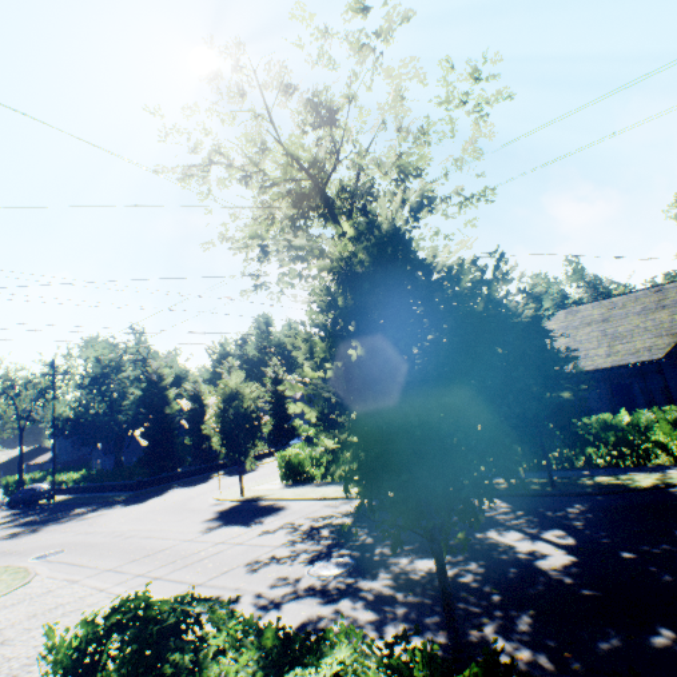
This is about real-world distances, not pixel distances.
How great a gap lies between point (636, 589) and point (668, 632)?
1270 mm

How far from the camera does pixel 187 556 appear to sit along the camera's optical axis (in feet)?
44.2

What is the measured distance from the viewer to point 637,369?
23336 mm

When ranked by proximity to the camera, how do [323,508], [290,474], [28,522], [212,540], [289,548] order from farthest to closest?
[28,522], [290,474], [323,508], [212,540], [289,548]

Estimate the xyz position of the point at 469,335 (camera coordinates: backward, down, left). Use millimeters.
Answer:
(-4914, -50, -1488)

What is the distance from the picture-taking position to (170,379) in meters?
38.5

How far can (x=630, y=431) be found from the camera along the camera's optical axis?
1494 cm

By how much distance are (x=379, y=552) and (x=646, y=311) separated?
77.7 feet

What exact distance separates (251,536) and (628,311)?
25.2m

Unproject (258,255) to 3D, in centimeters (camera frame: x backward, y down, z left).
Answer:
(-3179, -635, 609)

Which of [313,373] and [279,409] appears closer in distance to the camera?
[313,373]

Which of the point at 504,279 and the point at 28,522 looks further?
the point at 28,522

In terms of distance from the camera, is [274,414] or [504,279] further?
[274,414]

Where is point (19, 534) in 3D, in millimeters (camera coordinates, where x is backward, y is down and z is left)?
(-22898, 10122, 16661)

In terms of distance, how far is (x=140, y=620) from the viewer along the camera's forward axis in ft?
16.7

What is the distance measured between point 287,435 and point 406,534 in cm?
3911

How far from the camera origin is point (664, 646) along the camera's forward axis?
18.9 feet

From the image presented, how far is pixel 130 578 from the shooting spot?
12.1 meters

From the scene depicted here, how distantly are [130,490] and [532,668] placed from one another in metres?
36.0

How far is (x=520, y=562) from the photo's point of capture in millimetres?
8979

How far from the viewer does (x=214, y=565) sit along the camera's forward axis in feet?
39.8

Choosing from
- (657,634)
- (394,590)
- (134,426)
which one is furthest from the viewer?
(134,426)

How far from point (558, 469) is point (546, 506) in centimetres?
473
